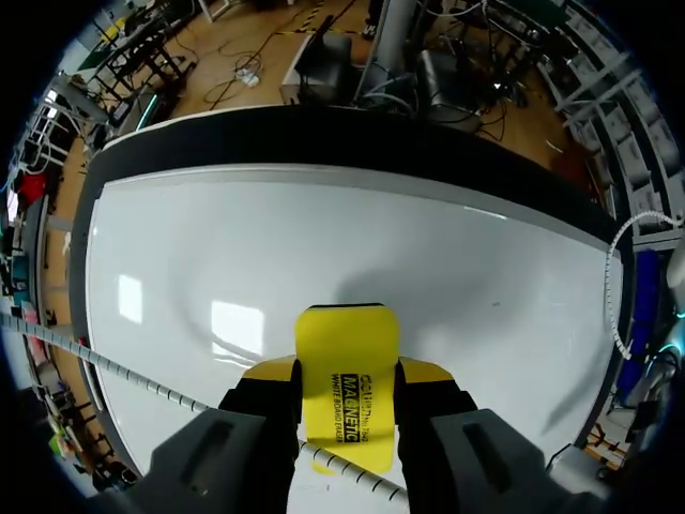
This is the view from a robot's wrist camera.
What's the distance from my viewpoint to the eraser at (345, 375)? 0.090 m
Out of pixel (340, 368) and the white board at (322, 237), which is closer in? pixel (340, 368)
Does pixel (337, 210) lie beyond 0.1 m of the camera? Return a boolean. true
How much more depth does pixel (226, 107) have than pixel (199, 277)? 0.850 m
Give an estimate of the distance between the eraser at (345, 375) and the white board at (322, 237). 0.099 m
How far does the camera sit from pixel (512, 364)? 0.159 m
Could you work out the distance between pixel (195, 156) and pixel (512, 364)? 0.367 m
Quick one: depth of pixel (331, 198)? 0.161 m
